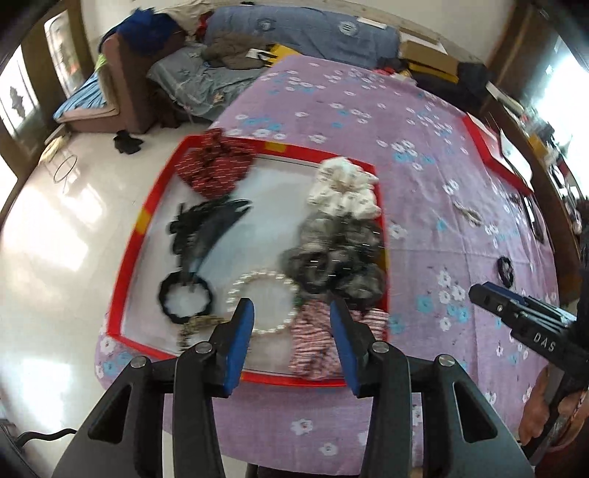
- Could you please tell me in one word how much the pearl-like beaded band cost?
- Unknown
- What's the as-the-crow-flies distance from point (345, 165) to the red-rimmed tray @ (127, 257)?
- 0.260 m.
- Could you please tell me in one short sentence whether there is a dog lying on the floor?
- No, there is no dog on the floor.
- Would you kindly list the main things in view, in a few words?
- Tray, hair accessories, floral-covered bed, sofa, cardboard box, gripper
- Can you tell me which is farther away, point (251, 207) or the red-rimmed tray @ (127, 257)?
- Point (251, 207).
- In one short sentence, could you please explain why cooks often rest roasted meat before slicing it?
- Resting helps the meat keep more of its juices when it is cut.
